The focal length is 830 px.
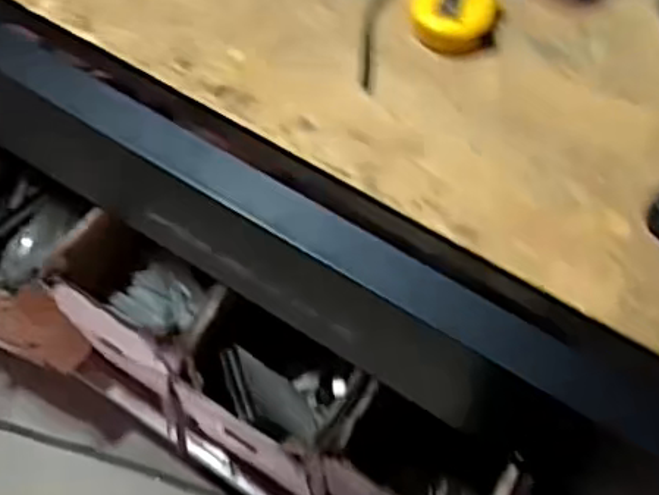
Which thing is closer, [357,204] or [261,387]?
[357,204]

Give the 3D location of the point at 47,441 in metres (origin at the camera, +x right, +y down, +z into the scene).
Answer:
(-0.482, 0.328, 1.458)

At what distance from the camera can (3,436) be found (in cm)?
147.3

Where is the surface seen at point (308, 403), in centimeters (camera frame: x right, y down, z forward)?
(-2.8, 21.8, 119.9)

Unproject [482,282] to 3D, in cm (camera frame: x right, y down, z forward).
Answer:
(11.2, 2.5, 61.1)

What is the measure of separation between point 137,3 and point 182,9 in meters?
0.041

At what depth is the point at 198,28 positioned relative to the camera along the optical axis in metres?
0.702

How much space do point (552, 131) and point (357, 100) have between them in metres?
0.158

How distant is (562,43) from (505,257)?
20.7 centimetres

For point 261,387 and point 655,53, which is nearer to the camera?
point 655,53

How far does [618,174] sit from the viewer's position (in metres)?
0.627

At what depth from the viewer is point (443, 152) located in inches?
25.32

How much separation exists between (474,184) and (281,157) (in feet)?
0.502

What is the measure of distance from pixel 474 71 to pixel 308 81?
137 mm

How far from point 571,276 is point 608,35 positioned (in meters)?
0.234

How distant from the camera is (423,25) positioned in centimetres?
67.5

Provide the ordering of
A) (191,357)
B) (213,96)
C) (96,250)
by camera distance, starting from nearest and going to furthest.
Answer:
(213,96), (191,357), (96,250)

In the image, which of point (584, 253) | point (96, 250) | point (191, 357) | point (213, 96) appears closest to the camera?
point (584, 253)

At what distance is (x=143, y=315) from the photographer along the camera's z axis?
119.2cm

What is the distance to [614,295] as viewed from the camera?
1.931 feet

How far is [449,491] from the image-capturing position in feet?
4.037

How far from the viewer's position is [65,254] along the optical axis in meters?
1.072

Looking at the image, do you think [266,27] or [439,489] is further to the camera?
[439,489]
